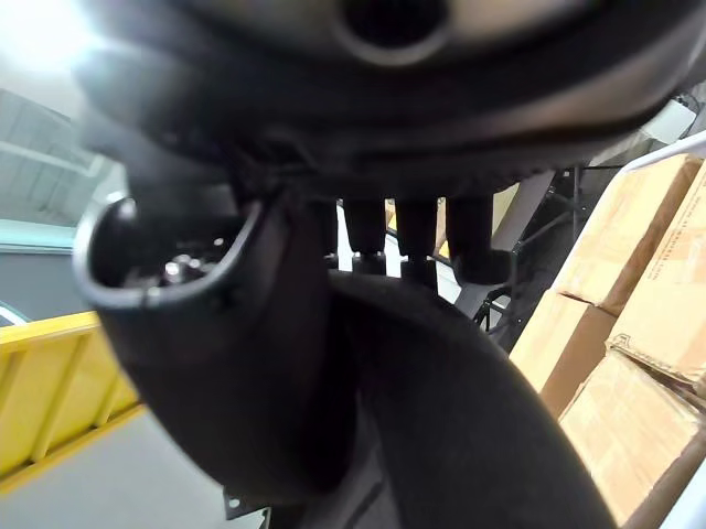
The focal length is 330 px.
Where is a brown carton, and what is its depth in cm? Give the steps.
Location: (635, 435)
Edge pixels: (572, 402), (684, 488)
Span in the image = sqrt((684 - 572)**2 + (488 - 402)**2) = 141 px
Actual span ~ 13.1 cm
Depth = focal length * actual span / span in the image = 330 * 13.1 / 141 = 30.7 cm
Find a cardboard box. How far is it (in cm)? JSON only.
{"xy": [633, 214], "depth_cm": 44.8}
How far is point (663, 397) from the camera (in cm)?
29.3
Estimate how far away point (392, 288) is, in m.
0.082
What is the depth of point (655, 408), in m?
0.294
